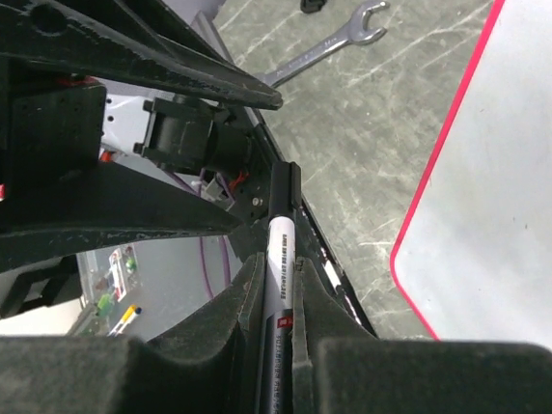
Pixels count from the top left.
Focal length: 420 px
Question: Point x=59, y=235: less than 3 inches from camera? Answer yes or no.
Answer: No

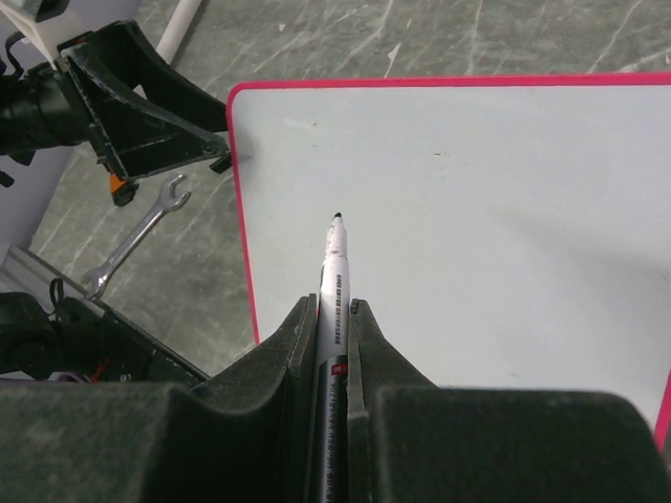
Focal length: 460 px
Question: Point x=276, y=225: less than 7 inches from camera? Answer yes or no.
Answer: No

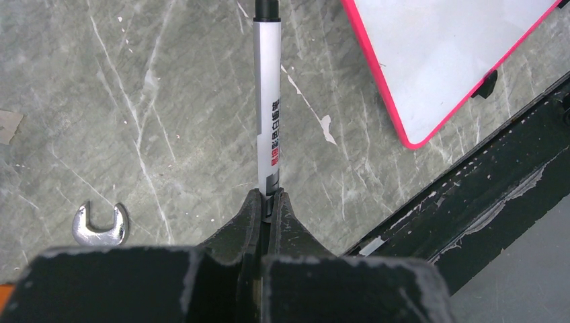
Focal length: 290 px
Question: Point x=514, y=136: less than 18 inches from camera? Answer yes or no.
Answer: Yes

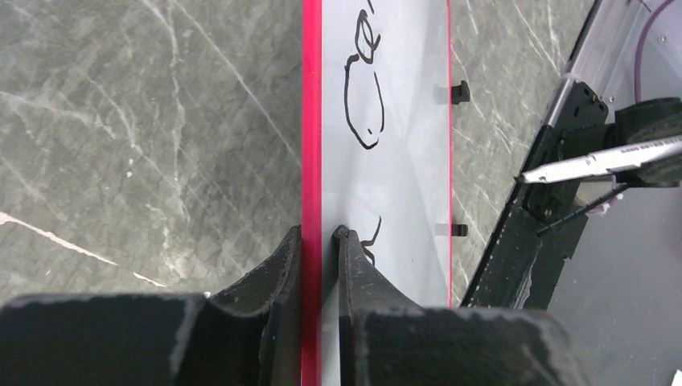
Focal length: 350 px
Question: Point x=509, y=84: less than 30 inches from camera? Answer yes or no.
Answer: Yes

